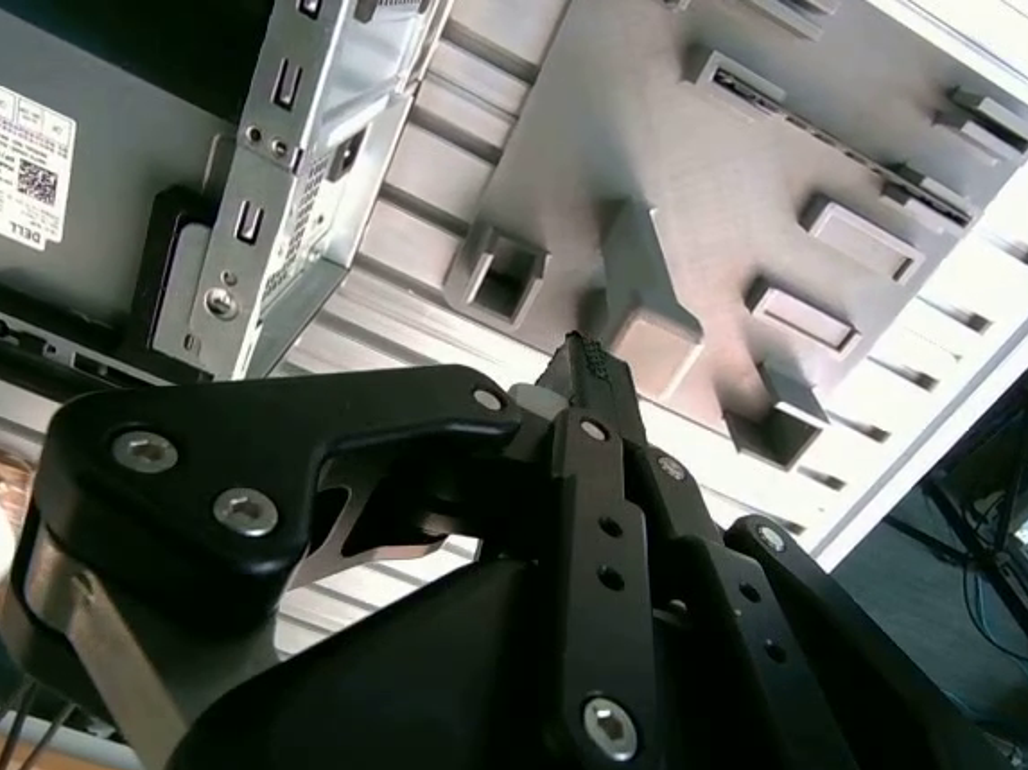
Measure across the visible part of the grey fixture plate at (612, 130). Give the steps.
Actual span ≈ 21.6 cm
Opposite edges: (530, 97), (927, 277)
Apparent span = √((927 - 530)² + (277 - 97)²) = 436 px
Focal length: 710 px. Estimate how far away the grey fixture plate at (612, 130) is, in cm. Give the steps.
Distance from the camera = focal length · actual span / apparent span = 710 · 21.6 / 436 = 35.2 cm
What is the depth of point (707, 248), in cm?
35.5
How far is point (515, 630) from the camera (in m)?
0.082
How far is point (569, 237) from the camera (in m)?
0.355
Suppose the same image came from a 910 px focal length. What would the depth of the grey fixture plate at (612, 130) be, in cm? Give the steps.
Distance from the camera = focal length · actual span / apparent span = 910 · 21.6 / 436 = 45.1 cm
